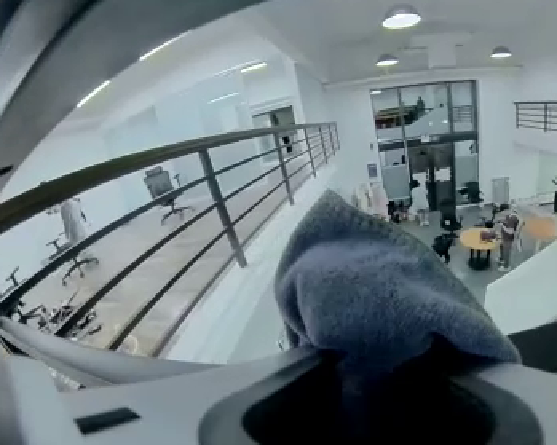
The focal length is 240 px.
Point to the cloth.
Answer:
[377, 287]

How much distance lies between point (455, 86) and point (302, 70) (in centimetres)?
559.7

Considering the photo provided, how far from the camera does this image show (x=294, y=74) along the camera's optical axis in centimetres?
439.2

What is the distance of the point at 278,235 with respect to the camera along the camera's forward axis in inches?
89.80

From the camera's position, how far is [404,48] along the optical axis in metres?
5.081

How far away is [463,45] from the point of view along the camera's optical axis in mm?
4448

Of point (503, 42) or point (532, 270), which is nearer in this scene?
point (532, 270)

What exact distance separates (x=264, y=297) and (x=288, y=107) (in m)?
7.923

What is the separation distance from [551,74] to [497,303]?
703.8 cm

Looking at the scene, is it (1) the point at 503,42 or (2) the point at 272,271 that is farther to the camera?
(1) the point at 503,42

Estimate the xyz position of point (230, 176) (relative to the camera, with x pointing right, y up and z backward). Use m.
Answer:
(-1.107, 1.042, -5.723)

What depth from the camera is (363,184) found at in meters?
8.059

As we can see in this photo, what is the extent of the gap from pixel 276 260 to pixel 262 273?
168 mm

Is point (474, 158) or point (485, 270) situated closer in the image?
point (485, 270)

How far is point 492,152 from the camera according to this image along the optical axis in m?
5.997

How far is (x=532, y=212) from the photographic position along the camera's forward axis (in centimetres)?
529.4

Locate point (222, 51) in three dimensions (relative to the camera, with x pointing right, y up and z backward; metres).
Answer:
(-1.385, 3.513, -4.720)

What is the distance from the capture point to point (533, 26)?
2309mm
